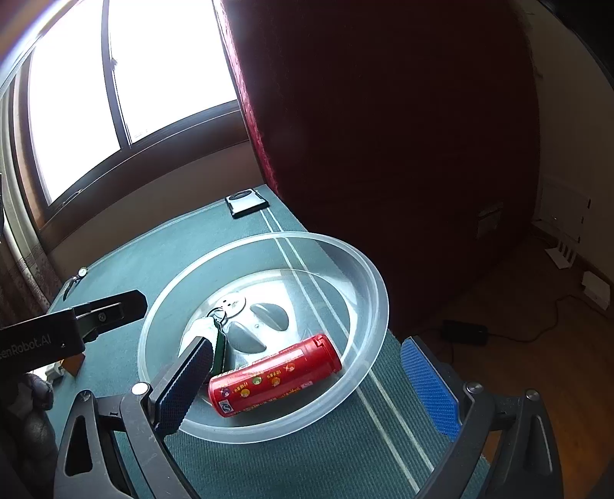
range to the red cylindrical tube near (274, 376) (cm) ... 13.7
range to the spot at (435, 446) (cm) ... 10.2
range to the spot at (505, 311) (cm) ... 80.6
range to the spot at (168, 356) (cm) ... 18.9
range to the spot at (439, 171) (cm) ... 62.1
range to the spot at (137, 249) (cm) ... 45.5
